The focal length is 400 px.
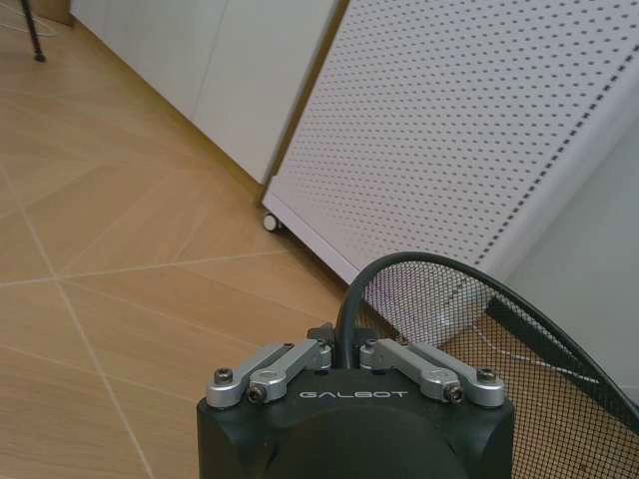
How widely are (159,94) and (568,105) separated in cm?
140.1

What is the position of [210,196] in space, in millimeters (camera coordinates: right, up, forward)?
(-305, 133, 1082)

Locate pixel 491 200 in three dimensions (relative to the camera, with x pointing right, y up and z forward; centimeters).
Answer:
(29.1, 7.5, 66.7)

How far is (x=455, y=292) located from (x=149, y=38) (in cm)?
137.7

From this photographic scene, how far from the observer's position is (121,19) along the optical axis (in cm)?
152.9

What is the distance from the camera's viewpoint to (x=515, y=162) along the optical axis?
2.093 ft

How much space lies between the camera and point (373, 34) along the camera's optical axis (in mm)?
786

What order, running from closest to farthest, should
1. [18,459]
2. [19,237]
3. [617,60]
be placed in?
[18,459]
[617,60]
[19,237]

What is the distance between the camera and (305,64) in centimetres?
94.0

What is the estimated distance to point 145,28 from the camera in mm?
1415

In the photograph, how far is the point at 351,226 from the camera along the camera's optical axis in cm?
86.2

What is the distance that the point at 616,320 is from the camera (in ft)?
3.25

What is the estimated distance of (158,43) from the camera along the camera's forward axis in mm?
1365

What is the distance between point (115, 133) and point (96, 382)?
88.7cm

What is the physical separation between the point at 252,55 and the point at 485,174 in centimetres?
72.5

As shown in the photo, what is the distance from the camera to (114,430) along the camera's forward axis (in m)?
0.47

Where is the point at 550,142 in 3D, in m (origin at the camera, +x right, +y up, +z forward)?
(0.355, 0.158, 0.604)

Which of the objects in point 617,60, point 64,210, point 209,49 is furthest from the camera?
point 209,49

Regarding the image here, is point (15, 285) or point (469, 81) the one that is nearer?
point (15, 285)

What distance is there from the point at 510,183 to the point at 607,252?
556mm

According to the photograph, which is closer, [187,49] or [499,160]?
[499,160]

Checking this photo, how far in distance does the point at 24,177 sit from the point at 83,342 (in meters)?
0.47

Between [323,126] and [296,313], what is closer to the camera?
[296,313]
